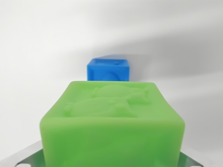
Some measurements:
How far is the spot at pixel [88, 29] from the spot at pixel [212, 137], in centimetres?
27.1 cm

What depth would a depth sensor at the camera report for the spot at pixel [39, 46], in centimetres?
26.5 cm

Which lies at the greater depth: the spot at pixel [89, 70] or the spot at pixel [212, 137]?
The spot at pixel [212, 137]

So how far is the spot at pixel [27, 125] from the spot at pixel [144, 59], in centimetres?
22.6 cm

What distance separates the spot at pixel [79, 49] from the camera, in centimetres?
26.5 cm

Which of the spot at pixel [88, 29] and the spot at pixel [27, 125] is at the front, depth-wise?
The spot at pixel [88, 29]

